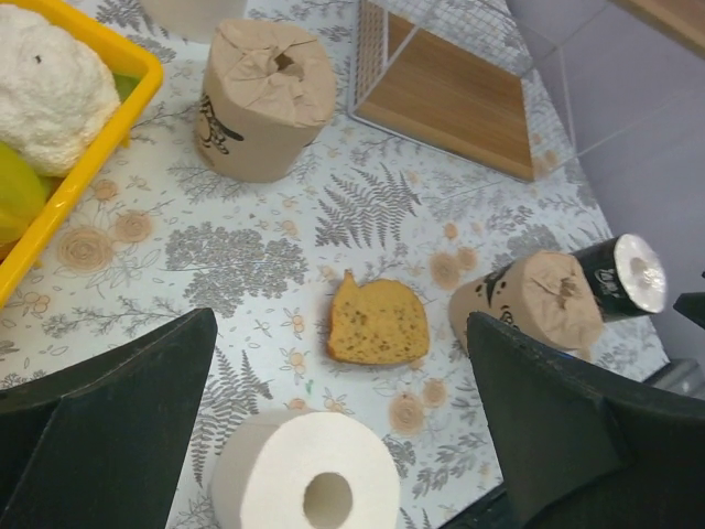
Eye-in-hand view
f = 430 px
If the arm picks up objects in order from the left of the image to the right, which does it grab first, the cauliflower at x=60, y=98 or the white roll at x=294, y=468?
the cauliflower

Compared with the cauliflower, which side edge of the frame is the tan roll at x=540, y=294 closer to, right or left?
right

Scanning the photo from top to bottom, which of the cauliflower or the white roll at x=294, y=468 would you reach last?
the white roll

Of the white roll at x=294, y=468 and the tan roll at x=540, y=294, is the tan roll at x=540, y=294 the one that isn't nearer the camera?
yes

